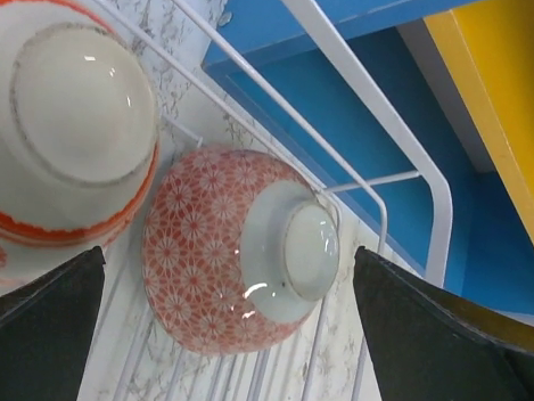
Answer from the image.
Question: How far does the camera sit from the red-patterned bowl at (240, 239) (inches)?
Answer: Around 7.7in

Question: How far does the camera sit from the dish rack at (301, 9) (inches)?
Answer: Around 6.2in

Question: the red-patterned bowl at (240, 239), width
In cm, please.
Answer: Around 9.6cm

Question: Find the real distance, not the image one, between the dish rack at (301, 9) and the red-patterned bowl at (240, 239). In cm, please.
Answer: Around 9.6cm

